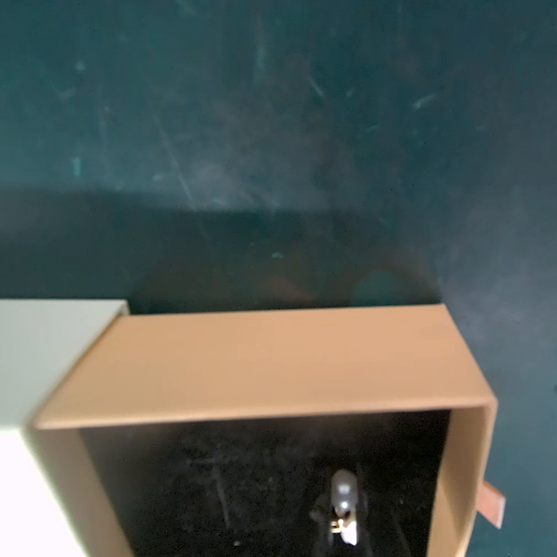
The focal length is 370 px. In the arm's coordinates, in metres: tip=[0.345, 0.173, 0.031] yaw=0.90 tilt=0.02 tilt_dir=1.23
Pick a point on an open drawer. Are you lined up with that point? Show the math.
Open drawer: pixel (257, 367)
Where the gripper would land: (331, 492)
Offset right in the image ≈ -0.015 m
Offset up in the image ≈ 0.042 m
Image right, in the arm's axes = (cos(yaw), sin(yaw)) = (cos(0.90), sin(0.90)) = (0.622, 0.783)
Image up, in the arm's axes = (-sin(yaw), cos(yaw)) = (-0.783, 0.622)
Move = offset right · image right + offset up · image up = -0.015 · (0.622, 0.783) + 0.042 · (-0.783, 0.622) = (-0.042, 0.014) m
New position = tip + move = (0.345, 0.173) + (-0.042, 0.014) = (0.303, 0.187) m
Distance to move = √((-0.042)² + 0.014²) = 0.044 m
Lined up (within 0.02 m)? 0.044 ≥ 0.02, so no
